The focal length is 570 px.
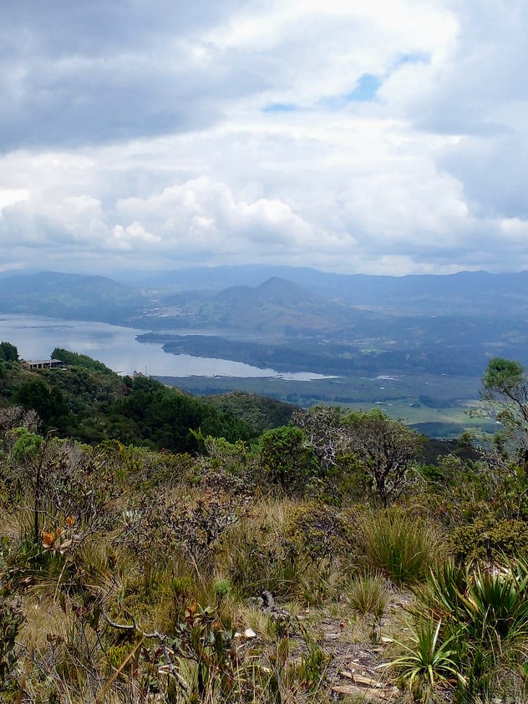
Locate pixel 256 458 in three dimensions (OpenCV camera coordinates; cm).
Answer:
(-20, 245, 1316)

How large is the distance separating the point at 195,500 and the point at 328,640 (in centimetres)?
269

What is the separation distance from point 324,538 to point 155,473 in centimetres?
375

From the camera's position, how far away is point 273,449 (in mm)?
11959

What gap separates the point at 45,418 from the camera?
3802 centimetres

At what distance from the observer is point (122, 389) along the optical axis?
6396 cm

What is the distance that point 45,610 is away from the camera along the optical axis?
13.3 feet

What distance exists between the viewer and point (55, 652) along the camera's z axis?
2.80m

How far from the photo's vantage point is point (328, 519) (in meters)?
6.25

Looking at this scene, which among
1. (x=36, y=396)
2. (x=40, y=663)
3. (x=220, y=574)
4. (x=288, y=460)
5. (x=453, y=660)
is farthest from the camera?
(x=36, y=396)

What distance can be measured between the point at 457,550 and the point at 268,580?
1.66 meters

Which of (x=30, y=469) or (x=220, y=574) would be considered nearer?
(x=220, y=574)

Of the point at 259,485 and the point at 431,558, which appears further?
the point at 259,485

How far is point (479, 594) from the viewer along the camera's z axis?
3982mm

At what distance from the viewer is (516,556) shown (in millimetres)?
4822

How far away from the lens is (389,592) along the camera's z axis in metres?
4.97

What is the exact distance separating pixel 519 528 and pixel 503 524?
0.13 meters

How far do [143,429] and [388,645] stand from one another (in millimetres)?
38565

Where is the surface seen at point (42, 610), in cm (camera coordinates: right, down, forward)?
(-159, 186, 404)

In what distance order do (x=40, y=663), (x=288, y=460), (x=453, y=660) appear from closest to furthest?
(x=40, y=663), (x=453, y=660), (x=288, y=460)

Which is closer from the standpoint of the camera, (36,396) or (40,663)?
(40,663)

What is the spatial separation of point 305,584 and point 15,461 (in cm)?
739

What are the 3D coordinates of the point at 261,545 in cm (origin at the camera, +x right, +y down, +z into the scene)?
(-3, 188, 555)
